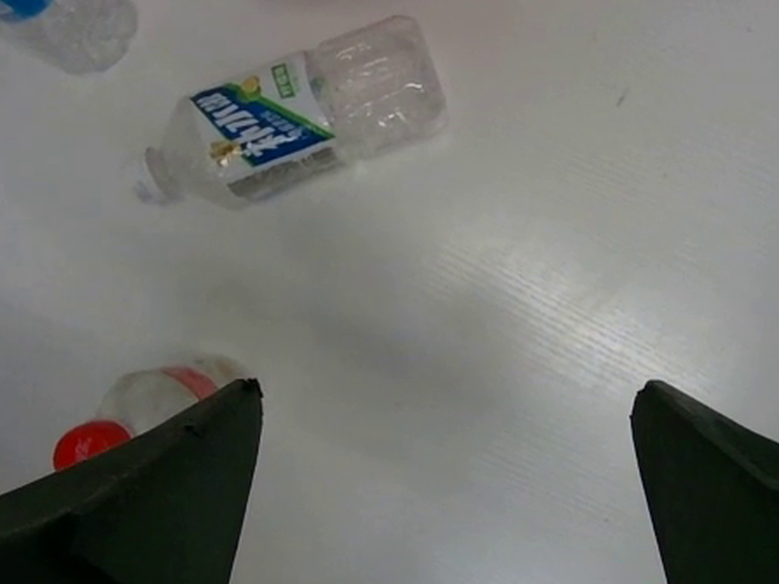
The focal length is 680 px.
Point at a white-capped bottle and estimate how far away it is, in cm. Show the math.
Location: (361, 97)
Edges: (132, 180), (432, 68)
Size in the image = √((432 - 132)² + (180 - 68)²) = 320 px
Actual size ≈ 19.1 cm
Distance = focal length · actual size / size in the image = 680 · 19.1 / 320 = 40.6 cm
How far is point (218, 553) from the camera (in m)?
0.120
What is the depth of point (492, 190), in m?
0.443
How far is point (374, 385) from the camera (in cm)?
44.5
